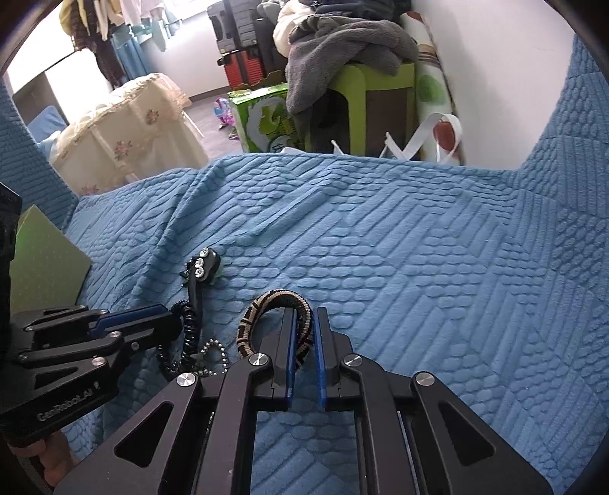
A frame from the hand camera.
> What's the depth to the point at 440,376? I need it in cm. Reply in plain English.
It's 10.9 centimetres away.
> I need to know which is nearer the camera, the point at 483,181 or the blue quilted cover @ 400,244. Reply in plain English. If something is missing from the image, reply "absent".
Pretty sure it's the blue quilted cover @ 400,244.
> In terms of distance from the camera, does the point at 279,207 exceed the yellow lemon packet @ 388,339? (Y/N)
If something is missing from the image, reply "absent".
absent
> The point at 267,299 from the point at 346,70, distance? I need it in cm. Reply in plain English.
The distance is about 47.5 centimetres.
